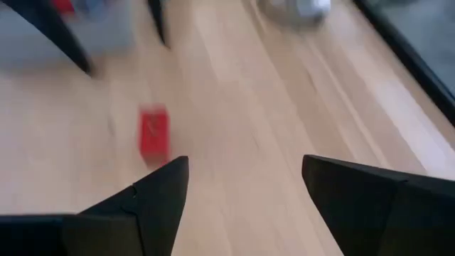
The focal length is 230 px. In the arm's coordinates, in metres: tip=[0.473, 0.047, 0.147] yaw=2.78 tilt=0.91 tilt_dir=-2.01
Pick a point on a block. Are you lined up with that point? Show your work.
Block: at (153, 133)
Spot straight below the gripper: (221, 222)
Gap right in the image ≈ -0.068 m
Gap up in the image ≈ 0.065 m
Image right, in the arm's axes = (cos(yaw), sin(yaw)) = (cos(2.78), sin(2.78)) = (-0.935, 0.354)
Image up, in the arm's axes = (-sin(yaw), cos(yaw)) = (-0.354, -0.935)
Move = gap right · image right + gap up · image up = -0.068 · (-0.935, 0.354) + 0.065 · (-0.354, -0.935) = (0.041, -0.085) m
Target = tip + move = (0.473, 0.047) + (0.041, -0.085) = (0.514, -0.038) m
Length of the move = √(0.041² + (-0.085)²) = 0.094 m
Lined up (within 0.02 m)? 0.094 ≥ 0.02, so no
